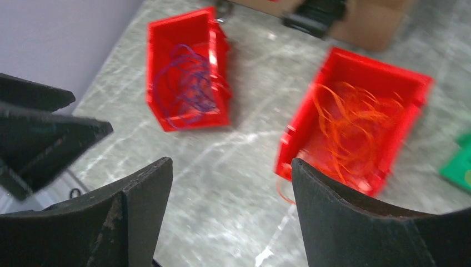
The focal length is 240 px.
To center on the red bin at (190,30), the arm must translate left.
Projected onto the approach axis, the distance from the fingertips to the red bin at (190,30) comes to 32 cm.
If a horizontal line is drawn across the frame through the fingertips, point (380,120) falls above it.
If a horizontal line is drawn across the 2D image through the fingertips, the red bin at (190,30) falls above it.
